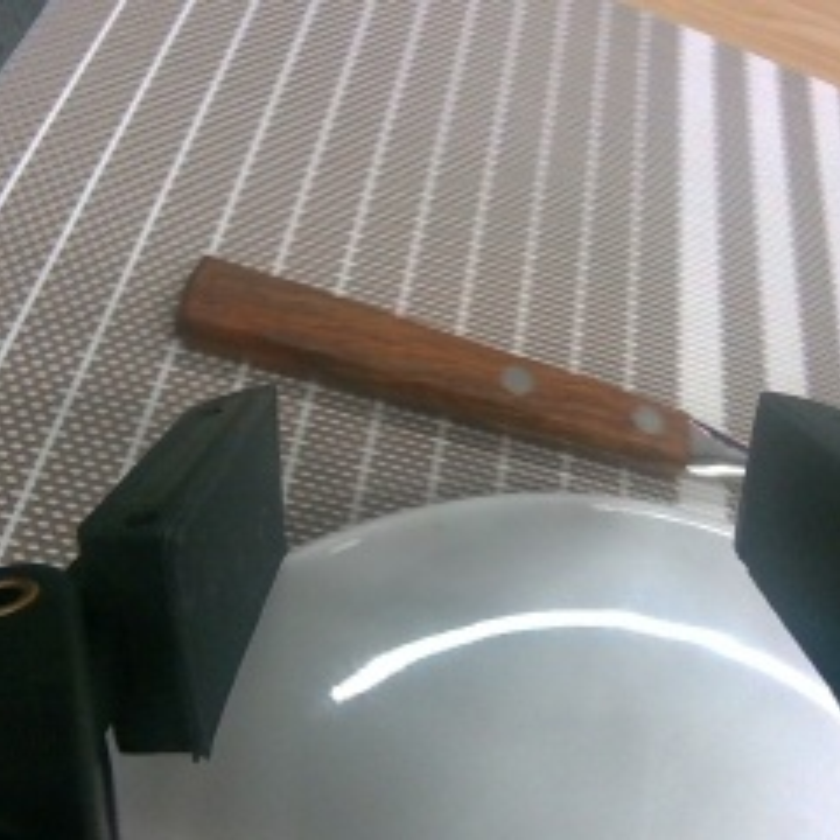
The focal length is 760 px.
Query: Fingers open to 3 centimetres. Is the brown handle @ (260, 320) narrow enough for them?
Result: yes
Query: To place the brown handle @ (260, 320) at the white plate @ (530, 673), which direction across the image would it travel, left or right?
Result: right
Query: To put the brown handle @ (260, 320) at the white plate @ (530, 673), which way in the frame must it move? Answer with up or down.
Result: down
